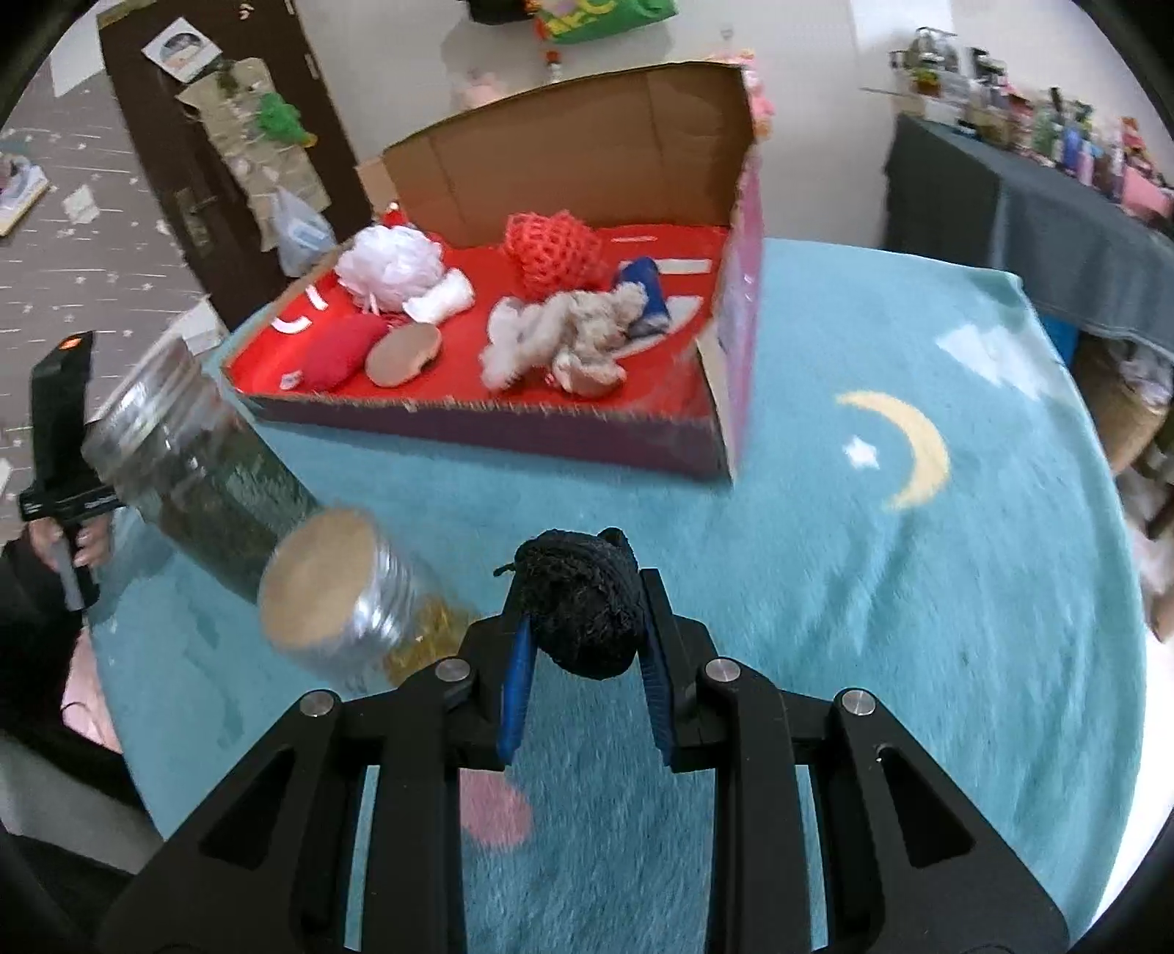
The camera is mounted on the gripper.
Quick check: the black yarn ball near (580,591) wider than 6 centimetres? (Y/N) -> N
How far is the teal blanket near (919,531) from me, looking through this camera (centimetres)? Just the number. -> 13
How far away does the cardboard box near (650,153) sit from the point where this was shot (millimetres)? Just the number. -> 286
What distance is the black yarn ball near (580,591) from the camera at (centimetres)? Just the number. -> 9
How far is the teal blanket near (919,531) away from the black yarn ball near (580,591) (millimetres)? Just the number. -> 128
